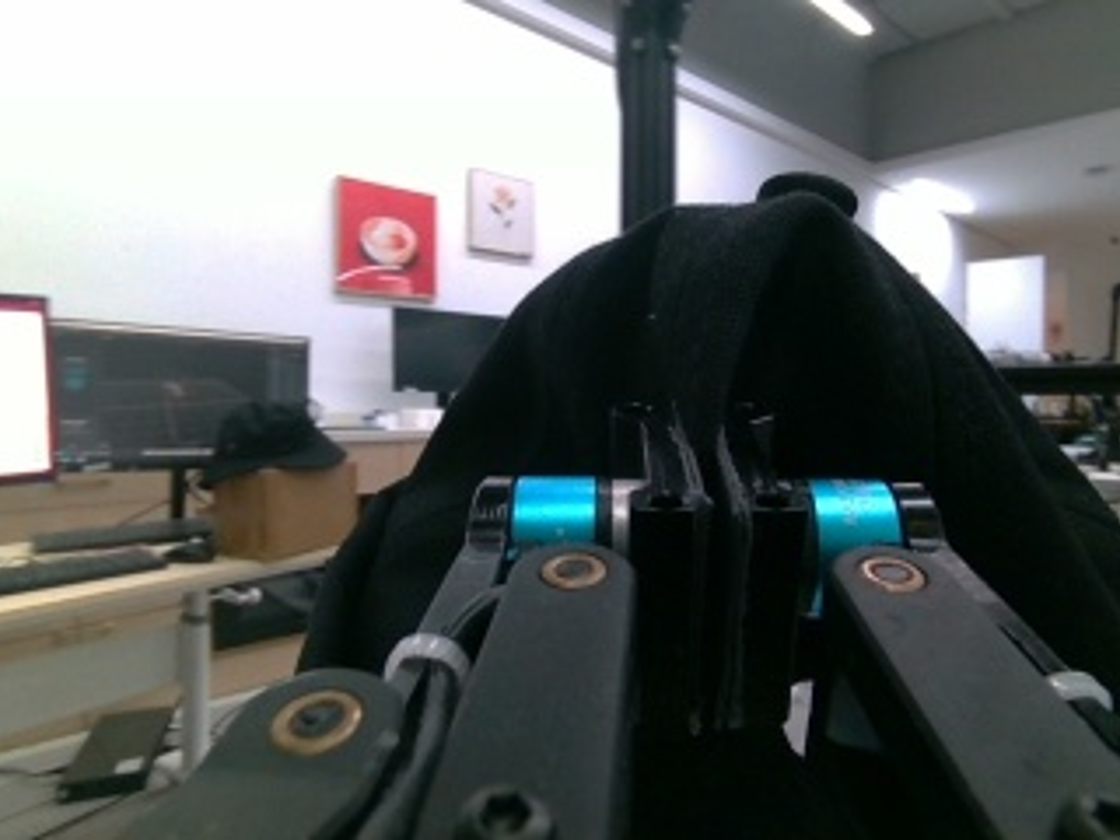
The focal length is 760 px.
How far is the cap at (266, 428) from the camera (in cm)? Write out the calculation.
Actual span ~ 13.5 cm
Opposite edges: (263, 405), (272, 467)
Span in the image = sqrt((272 - 263)**2 + (467 - 405)**2) = 63 px
Distance = focal length * actual span / span in the image = 760 * 13.5 / 63 = 162.9 cm
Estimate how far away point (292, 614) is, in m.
2.667
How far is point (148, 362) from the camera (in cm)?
169.7
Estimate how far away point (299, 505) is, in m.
1.554
